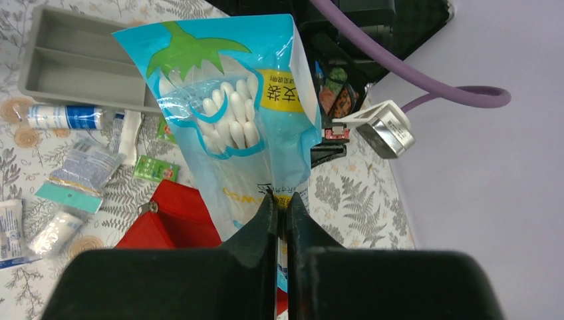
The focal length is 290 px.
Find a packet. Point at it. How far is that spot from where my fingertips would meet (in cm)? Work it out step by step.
Where the fingertips would meet: pixel (283, 198), depth ≈ 14.9 cm
Packet: pixel (155, 170), depth ≈ 43.3 cm
Forward = object depth − fingertip depth = 43.3 − 14.9 = 28.4 cm
Right of the fingertips ≈ -19.4 cm
Down from the fingertips ≈ -0.8 cm
Straight-line distance = √(forward² + right² + down²) = √(28.4² + (-19.4)² + (-0.8)²) = 34.4 cm
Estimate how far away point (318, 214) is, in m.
0.548
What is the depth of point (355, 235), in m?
0.571
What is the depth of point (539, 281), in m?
0.438
